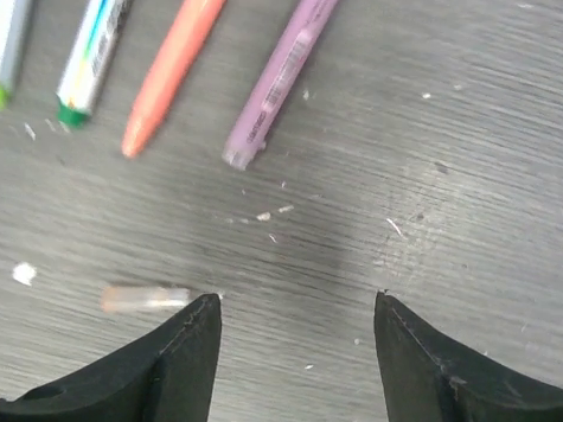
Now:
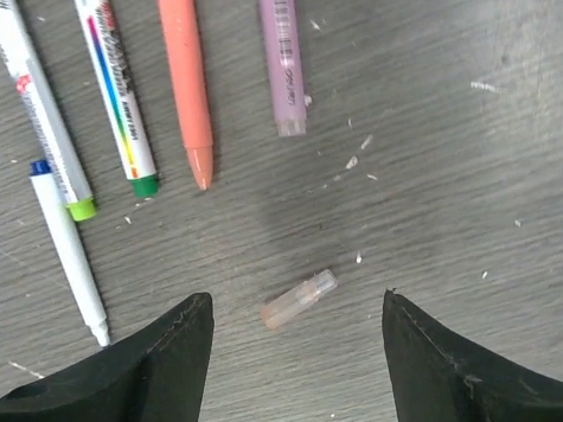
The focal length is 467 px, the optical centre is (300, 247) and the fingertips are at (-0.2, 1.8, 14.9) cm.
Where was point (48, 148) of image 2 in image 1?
out of view
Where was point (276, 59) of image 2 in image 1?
[260, 98]
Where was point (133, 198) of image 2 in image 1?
[49, 113]
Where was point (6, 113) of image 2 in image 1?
out of view
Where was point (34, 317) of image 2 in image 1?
out of view
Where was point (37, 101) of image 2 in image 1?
out of view
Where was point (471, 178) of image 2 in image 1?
[345, 287]
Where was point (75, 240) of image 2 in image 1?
out of view
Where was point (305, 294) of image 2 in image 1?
[154, 298]
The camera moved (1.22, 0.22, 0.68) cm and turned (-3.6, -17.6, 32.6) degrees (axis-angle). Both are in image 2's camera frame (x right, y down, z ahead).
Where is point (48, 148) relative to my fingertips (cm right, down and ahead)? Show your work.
Match in image 1: out of view, so can't triangulate
Depth ~ 17.2 cm
Right of the camera = (x - centre x) * depth / focal length = (48 - 300) * 17.2 / 467 = -9.3 cm
Down from the camera = (y - centre y) * depth / focal length = (148 - 247) * 17.2 / 467 = -3.6 cm
Offset = (right, down, depth) - fingertips = (-9.3, -3.6, 17.2) - (-0.2, 1.8, 14.9) = (-9.1, -5.4, 2.3) cm
Between the fingers? no
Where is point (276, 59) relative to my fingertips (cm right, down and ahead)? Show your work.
Match in image 1: (260, 98)
Lens distortion: small
With the camera's turn undone = (260, 98) rotated by (3.6, 17.6, -32.6) degrees = (313, 73)
Disparity in x = 313 - 276 = 37 px
Pixels from centre = 313 - 300 = 13 px
Depth = (focal length * move right - pixels from centre * move ahead) / disparity = (467 * 1.22 - 13 * 0.68) / 37 = (569.74 - 8.84) / 37 = 560.9 / 37 = 15.2 cm
Right of the camera = (x - centre x) * depth / focal length = (276 - 300) * 15.2 / 467 = -0.8 cm
Down from the camera = (y - centre y) * depth / focal length = (59 - 247) * 15.2 / 467 = -6.1 cm
Offset = (right, down, depth) - fingertips = (-0.8, -6.1, 15.2) - (-0.2, 1.8, 14.9) = (-0.6, -7.9, 0.3) cm
Between the fingers? no
